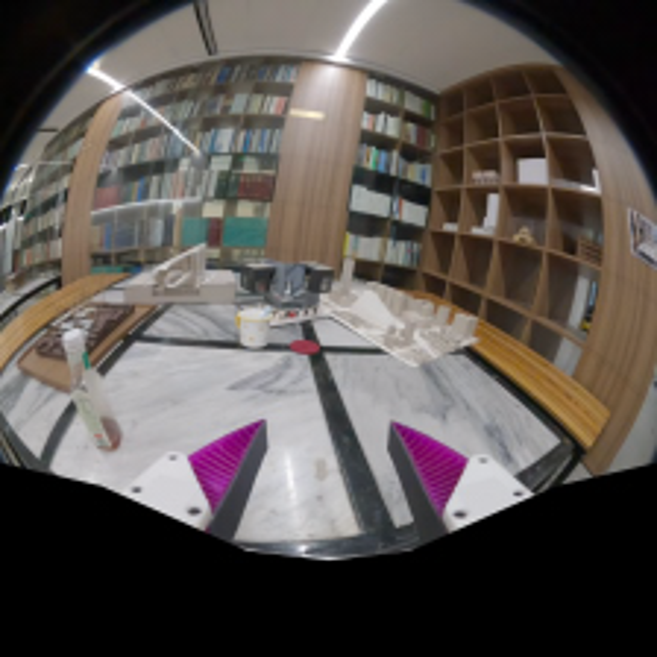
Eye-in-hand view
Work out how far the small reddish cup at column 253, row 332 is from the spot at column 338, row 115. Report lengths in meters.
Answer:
2.56
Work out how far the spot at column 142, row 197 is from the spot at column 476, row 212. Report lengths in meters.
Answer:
3.43
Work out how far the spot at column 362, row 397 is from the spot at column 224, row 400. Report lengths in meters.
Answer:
0.30
